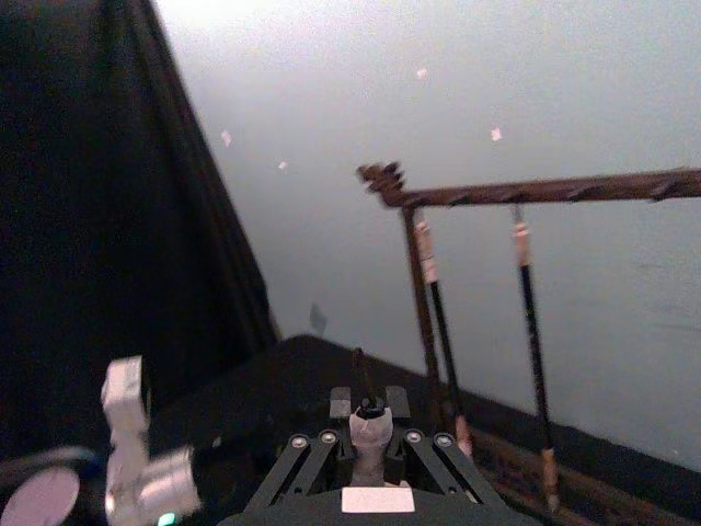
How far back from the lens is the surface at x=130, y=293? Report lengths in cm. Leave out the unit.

90.9

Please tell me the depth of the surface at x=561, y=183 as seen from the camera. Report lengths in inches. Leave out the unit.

10.2

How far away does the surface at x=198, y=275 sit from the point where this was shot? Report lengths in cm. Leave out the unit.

99.8

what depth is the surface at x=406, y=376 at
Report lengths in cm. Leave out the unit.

71.3

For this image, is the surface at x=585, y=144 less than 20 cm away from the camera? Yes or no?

No.

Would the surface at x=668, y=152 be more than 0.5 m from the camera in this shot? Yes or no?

No.

